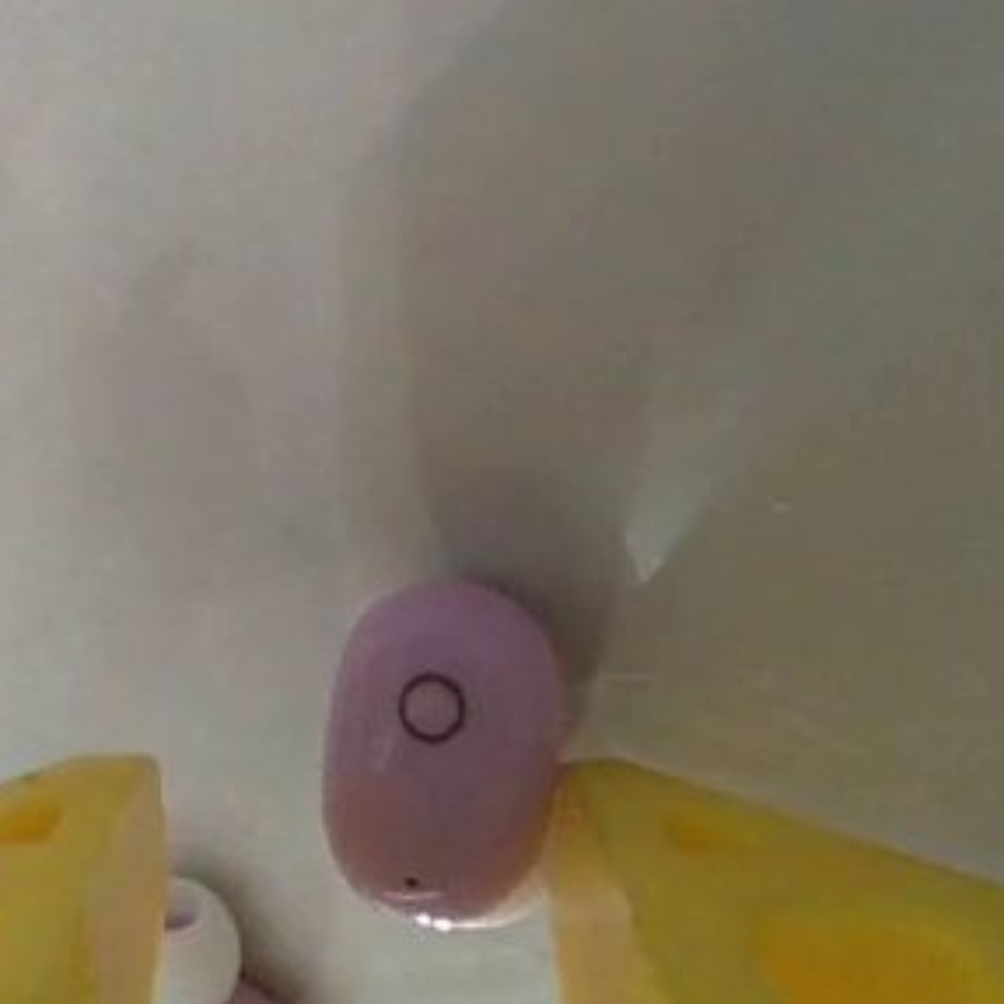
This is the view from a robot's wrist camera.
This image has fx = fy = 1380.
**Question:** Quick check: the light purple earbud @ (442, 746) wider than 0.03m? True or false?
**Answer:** False.

